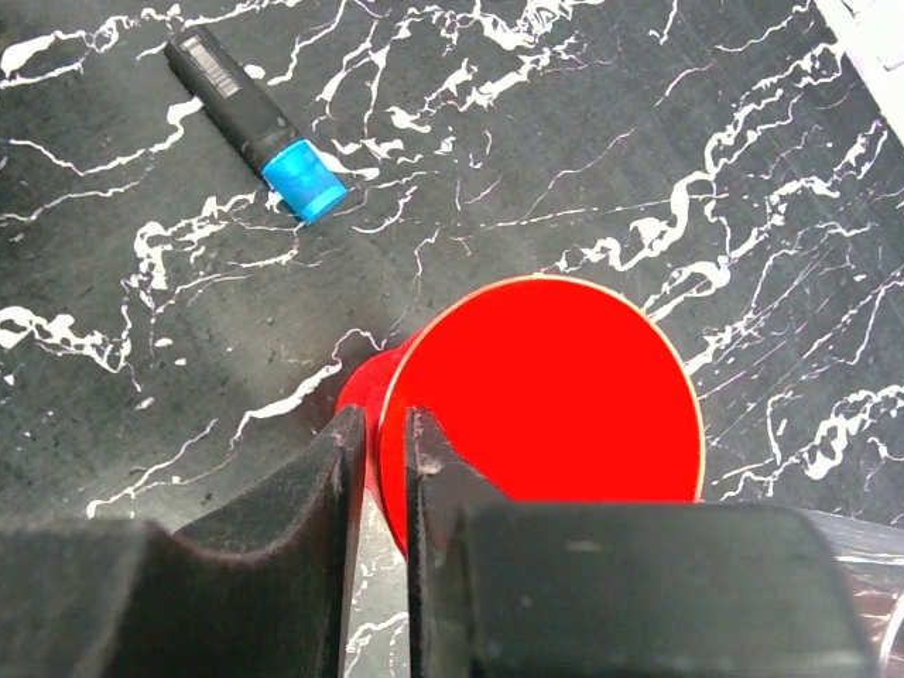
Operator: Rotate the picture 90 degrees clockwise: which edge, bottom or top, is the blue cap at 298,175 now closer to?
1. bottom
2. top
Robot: 2
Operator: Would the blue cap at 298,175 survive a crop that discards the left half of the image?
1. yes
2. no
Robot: 2
